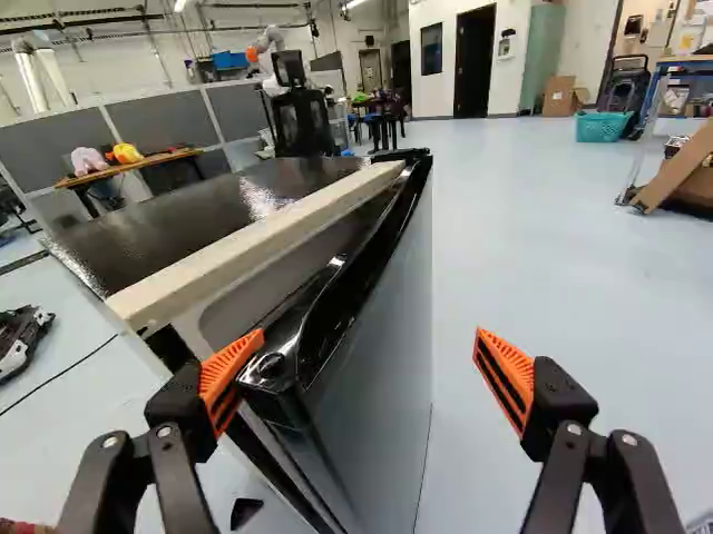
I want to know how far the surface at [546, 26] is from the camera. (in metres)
4.65
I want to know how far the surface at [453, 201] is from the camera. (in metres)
2.36
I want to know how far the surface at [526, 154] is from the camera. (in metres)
3.32
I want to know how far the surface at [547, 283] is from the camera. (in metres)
1.33
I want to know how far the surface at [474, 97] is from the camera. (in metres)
6.03
